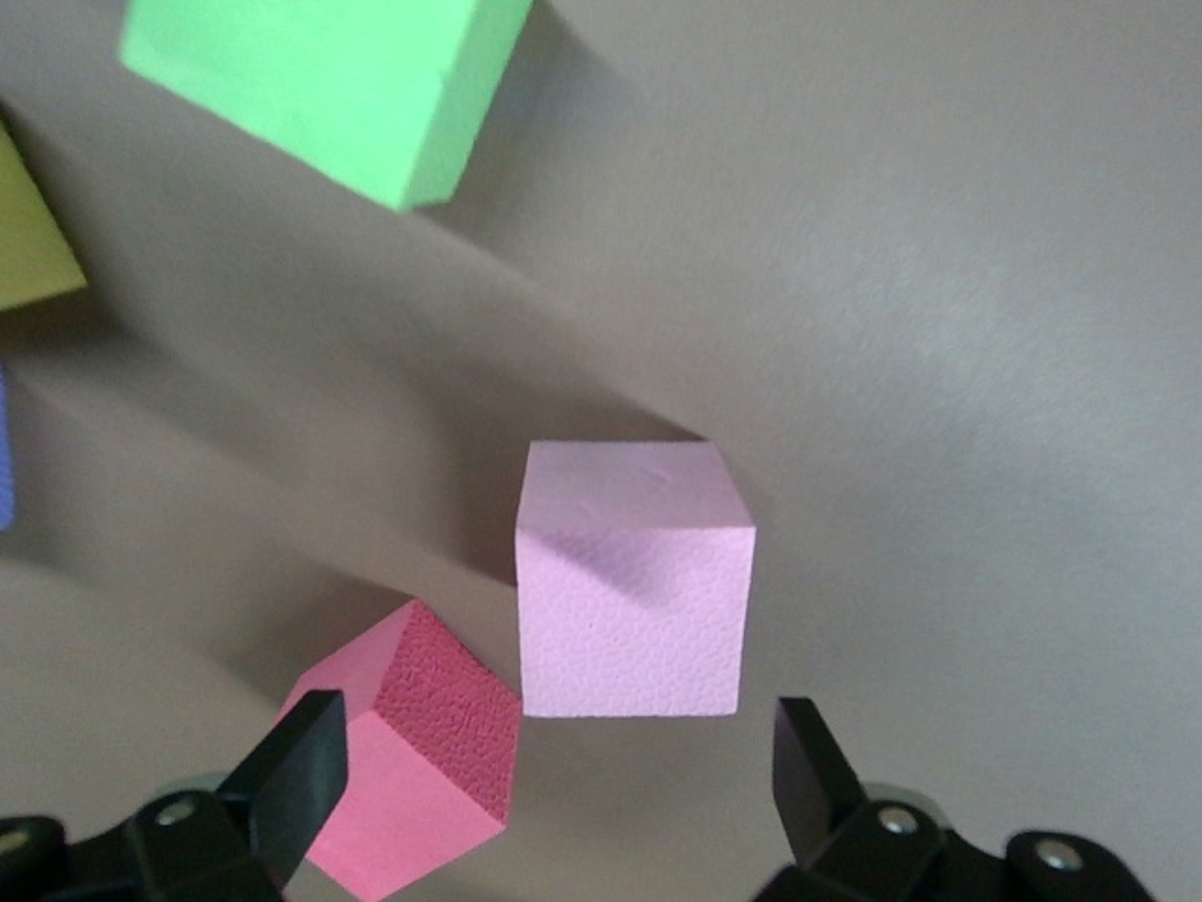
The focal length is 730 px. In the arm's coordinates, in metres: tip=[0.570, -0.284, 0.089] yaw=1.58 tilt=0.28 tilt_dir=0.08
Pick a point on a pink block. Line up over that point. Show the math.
Pink block: at (637, 581)
Spot straight below the gripper: (565, 651)
Offset right in the image ≈ 0.019 m
Offset up in the image ≈ 0.021 m
Image right, in the arm's axes = (cos(yaw), sin(yaw)) = (cos(1.58), sin(1.58)) = (-0.009, 1.000)
Image up, in the arm's axes = (-sin(yaw), cos(yaw)) = (-1.000, -0.009)
Move = offset right × image right + offset up × image up = 0.019 × (-0.009, 1.000) + 0.021 × (-1.000, -0.009) = (-0.021, 0.019) m
Target = tip + move = (0.570, -0.284) + (-0.021, 0.019) = (0.549, -0.265) m
Length of the move = √((-0.021)² + 0.019²) = 0.028 m
Lined up before the move (within 0.02 m)? 0.028 ≥ 0.02, so no
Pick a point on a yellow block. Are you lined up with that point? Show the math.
Yellow block: at (29, 237)
Spot straight below the gripper: (565, 651)
Offset right in the image ≈ -0.147 m
Offset up in the image ≈ 0.105 m
Image right, in the arm's axes = (cos(yaw), sin(yaw)) = (cos(1.58), sin(1.58)) = (-0.009, 1.000)
Image up, in the arm's axes = (-sin(yaw), cos(yaw)) = (-1.000, -0.009)
Move = offset right × image right + offset up × image up = -0.147 × (-0.009, 1.000) + 0.105 × (-1.000, -0.009) = (-0.104, -0.148) m
Target = tip + move = (0.570, -0.284) + (-0.104, -0.148) = (0.466, -0.432) m
Length of the move = √((-0.104)² + (-0.148)²) = 0.181 m
Lined up (within 0.02 m)? 0.181 ≥ 0.02, so no
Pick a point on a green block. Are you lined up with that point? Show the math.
Green block: at (322, 85)
Spot straight below the gripper: (565, 651)
Offset right in the image ≈ -0.045 m
Offset up in the image ≈ 0.136 m
Image right, in the arm's axes = (cos(yaw), sin(yaw)) = (cos(1.58), sin(1.58)) = (-0.009, 1.000)
Image up, in the arm's axes = (-sin(yaw), cos(yaw)) = (-1.000, -0.009)
Move = offset right × image right + offset up × image up = -0.045 × (-0.009, 1.000) + 0.136 × (-1.000, -0.009) = (-0.136, -0.046) m
Target = tip + move = (0.570, -0.284) + (-0.136, -0.046) = (0.434, -0.330) m
Length of the move = √((-0.136)² + (-0.046)²) = 0.144 m
Lined up (within 0.02 m)? 0.144 ≥ 0.02, so no
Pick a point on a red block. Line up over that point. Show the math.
Red block: at (404, 771)
Spot straight below the gripper: (565, 651)
Offset right in the image ≈ -0.050 m
Offset up in the image ≈ -0.047 m
Image right, in the arm's axes = (cos(yaw), sin(yaw)) = (cos(1.58), sin(1.58)) = (-0.009, 1.000)
Image up, in the arm's axes = (-sin(yaw), cos(yaw)) = (-1.000, -0.009)
Move = offset right × image right + offset up × image up = -0.050 × (-0.009, 1.000) + (-0.047) × (-1.000, -0.009) = (0.047, -0.050) m
Target = tip + move = (0.570, -0.284) + (0.047, -0.050) = (0.617, -0.334) m
Length of the move = √(0.047² + (-0.050)²) = 0.069 m
Lined up before the move (within 0.02 m)? 0.069 ≥ 0.02, so no
